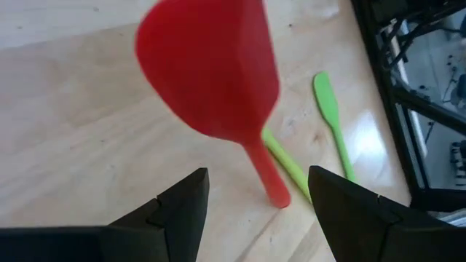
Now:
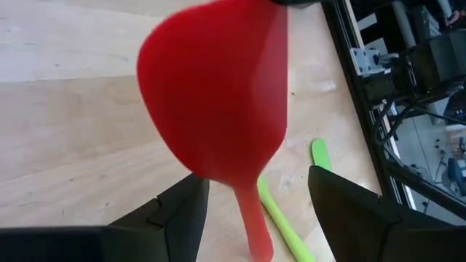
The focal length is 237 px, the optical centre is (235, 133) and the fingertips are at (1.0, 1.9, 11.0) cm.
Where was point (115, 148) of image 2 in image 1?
[108, 111]
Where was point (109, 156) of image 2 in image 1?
[104, 120]
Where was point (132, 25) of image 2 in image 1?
out of view
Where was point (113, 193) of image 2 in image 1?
[116, 156]
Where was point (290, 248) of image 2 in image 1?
[297, 183]
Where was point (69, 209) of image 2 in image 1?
[76, 176]
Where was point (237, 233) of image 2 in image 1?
[246, 176]
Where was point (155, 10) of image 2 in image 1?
out of view
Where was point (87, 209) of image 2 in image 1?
[93, 174]
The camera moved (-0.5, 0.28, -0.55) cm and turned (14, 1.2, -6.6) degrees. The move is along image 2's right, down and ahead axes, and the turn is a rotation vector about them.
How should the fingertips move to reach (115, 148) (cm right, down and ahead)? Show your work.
Match in image 1: (108, 111)
Lens distortion: small
Without the rotation = (108, 111) rotated by (-14, -1.2, 6.6) degrees = (102, 154)
Shift in x = 102 - 115 = -13 px
Pixels from centre = 102 - 235 = -133 px
Depth = (focal length · move right - pixels from centre · move ahead) / shift = (237 · (-0.5) - (-133) · (-0.55)) / (-13) = (-118.5 - 73.15) / (-13) = -191.65 / (-13) = 14.7 cm
Right of the camera = (x - centre x) · depth / focal length = (115 - 235) · 14.7 / 237 = -7.4 cm
Down from the camera = (y - centre y) · depth / focal length = (148 - 133) · 14.7 / 237 = 0.9 cm
Offset = (right, down, depth) - fingertips = (-7.4, 0.9, 14.7) - (1.0, 1.9, 11.0) = (-8.4, -1.0, 3.7) cm
Between the fingers? no
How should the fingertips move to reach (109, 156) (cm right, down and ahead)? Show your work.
Match in image 1: (104, 120)
Lens distortion: small
Without the rotation = (104, 120) rotated by (-14, -1.2, 6.6) degrees = (95, 163)
Shift in x = 95 - 109 = -14 px
Pixels from centre = 95 - 235 = -140 px
Depth = (focal length · move right - pixels from centre · move ahead) / shift = (237 · (-0.5) - (-140) · (-0.55)) / (-14) = (-118.5 - 77) / (-14) = -195.5 / (-14) = 14.0 cm
Right of the camera = (x - centre x) · depth / focal length = (109 - 235) · 14.0 / 237 = -7.4 cm
Down from the camera = (y - centre y) · depth / focal length = (156 - 133) · 14.0 / 237 = 1.4 cm
Offset = (right, down, depth) - fingertips = (-7.4, 1.4, 14.0) - (1.0, 1.9, 11.0) = (-8.4, -0.5, 3.0) cm
Between the fingers? no
